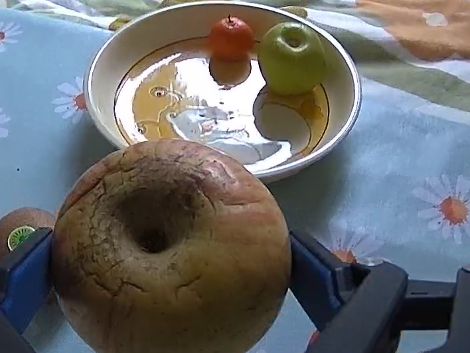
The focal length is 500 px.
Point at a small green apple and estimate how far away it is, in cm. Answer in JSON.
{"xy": [292, 58], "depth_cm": 33.7}
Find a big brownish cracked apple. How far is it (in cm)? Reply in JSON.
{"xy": [171, 262], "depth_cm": 11.0}
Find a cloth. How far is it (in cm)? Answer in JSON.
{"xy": [460, 163], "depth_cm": 31.6}
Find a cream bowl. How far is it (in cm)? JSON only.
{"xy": [344, 103], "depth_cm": 33.4}
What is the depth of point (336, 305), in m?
0.092
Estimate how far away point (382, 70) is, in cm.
66.8
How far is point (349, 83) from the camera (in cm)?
33.8
